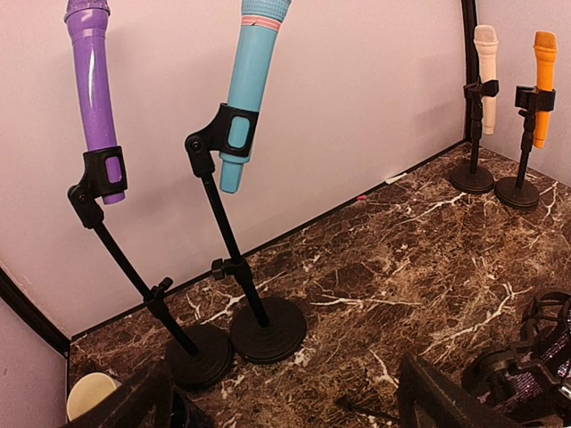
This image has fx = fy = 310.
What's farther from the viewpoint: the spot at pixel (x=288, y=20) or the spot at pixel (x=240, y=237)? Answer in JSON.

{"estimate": "spot at pixel (x=240, y=237)"}

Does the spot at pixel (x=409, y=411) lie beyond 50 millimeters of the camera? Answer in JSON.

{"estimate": true}

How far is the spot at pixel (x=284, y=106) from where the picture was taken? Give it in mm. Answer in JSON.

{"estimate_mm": 509}

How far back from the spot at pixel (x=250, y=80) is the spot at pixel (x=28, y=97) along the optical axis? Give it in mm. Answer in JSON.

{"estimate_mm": 66}

